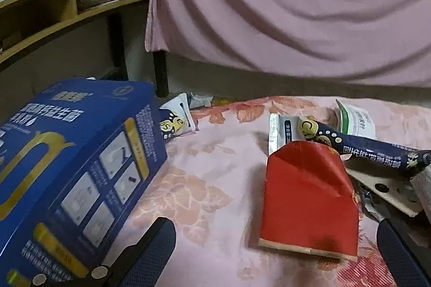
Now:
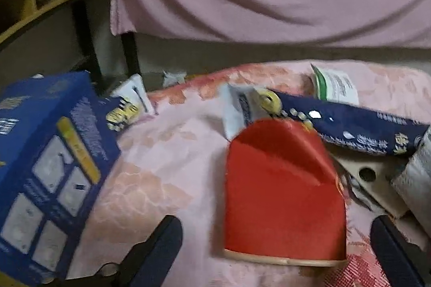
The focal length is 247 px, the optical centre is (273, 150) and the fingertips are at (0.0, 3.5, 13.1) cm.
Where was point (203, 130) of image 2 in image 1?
[241, 147]
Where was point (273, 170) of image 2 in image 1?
[303, 182]
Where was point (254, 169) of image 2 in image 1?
[288, 179]
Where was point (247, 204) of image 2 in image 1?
[281, 207]
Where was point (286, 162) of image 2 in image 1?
[313, 177]
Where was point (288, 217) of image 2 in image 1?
[313, 218]
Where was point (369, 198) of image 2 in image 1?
[378, 213]
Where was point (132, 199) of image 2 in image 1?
[178, 196]
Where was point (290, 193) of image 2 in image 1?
[315, 200]
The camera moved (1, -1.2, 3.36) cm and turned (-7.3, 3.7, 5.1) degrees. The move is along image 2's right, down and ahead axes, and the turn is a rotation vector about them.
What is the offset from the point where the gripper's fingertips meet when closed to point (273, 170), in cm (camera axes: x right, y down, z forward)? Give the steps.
Match in image 1: (303, 182)
Lens distortion: small
Without the rotation = (303, 182) rotated by (7.3, -3.7, -5.1) degrees = (288, 148)
Shift in y = 148 − 170 = -22 px
Pixels from centre = 148 − 150 = -2 px
Depth = (focal length × move down − pixels from centre × move ahead) ÷ shift = (247 × (-1.2) − (-2) × 3.36) ÷ (-22) = (-296.4 − (-6.72)) ÷ (-22) = -289.68 ÷ (-22) = 13.2 cm
Right of the camera = (x − centre x) × depth ÷ focal length = (273 − 273) × 13.2 ÷ 247 = 0.0 cm
Down from the camera = (y − centre y) × depth ÷ focal length = (170 − 150) × 13.2 ÷ 247 = 1.1 cm
From the fingertips = (right, down, depth) − fingertips = (0.0, 1.1, 13.2) − (0.0, 3.5, 13.1) = (0.0, -2.4, 0.1) cm
Between the fingers? no
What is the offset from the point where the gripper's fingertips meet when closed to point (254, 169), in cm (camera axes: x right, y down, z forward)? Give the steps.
Match in image 1: (288, 179)
Lens distortion: small
Without the rotation = (288, 179) rotated by (7.3, -3.7, -5.1) degrees = (273, 147)
Shift in y = 147 − 169 = -22 px
Pixels from centre = 147 − 150 = -3 px
Depth = (focal length × move down − pixels from centre × move ahead) ÷ shift = (247 × (-1.2) − (-3) × 3.36) ÷ (-22) = (-296.4 − (-10.08)) ÷ (-22) = -286.32 ÷ (-22) = 13.0 cm
Right of the camera = (x − centre x) × depth ÷ focal length = (254 − 273) × 13.0 ÷ 247 = -1.0 cm
Down from the camera = (y − centre y) × depth ÷ focal length = (169 − 150) × 13.0 ÷ 247 = 1.0 cm
From the fingertips = (right, down, depth) − fingertips = (-1.0, 1.0, 13.0) − (0.0, 3.5, 13.1) = (-1.0, -2.5, -0.1) cm
Between the fingers? no
